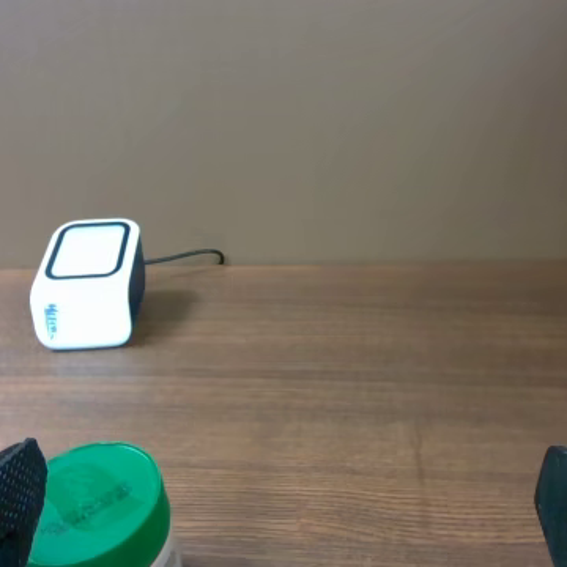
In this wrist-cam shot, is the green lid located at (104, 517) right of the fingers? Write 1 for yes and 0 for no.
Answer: 0
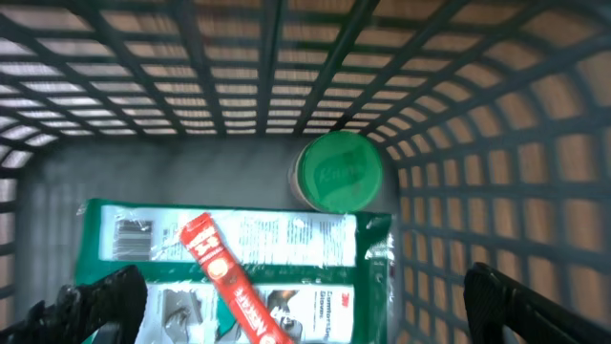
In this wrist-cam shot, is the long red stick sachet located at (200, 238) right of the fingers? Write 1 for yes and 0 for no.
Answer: 0
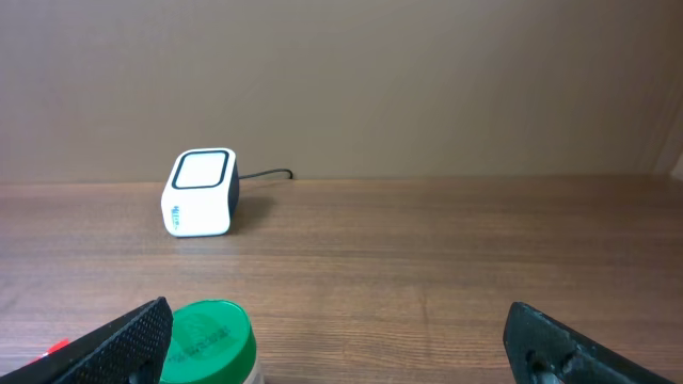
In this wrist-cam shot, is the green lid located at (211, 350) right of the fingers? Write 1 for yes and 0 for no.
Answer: 0
